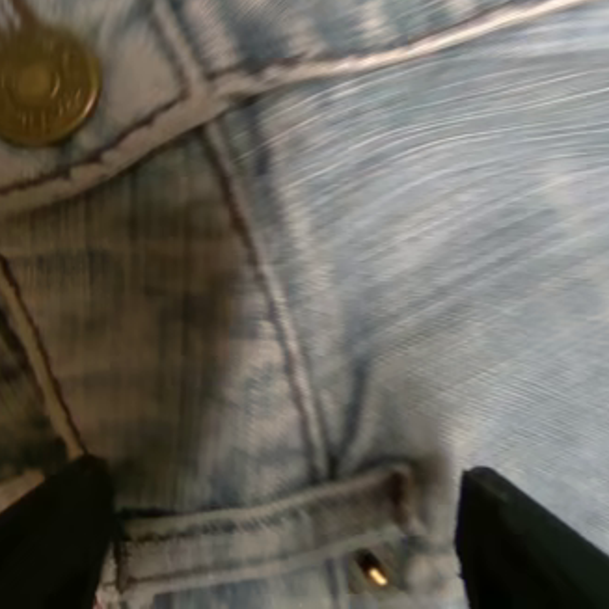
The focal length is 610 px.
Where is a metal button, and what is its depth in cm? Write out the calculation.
Position in the image: (38, 79)
Endpoints: (39, 27), (39, 146)
Size in the image = 146 - 27 = 119 px
Actual size: about 1.8 cm
Distance from the camera = focal length * actual size / size in the image = 610 * 1.8 / 119 = 9.2 cm
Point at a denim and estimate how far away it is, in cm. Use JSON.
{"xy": [444, 226], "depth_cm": 11.5}
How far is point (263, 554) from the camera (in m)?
0.118
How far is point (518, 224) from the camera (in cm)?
11.9
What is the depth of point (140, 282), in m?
0.100
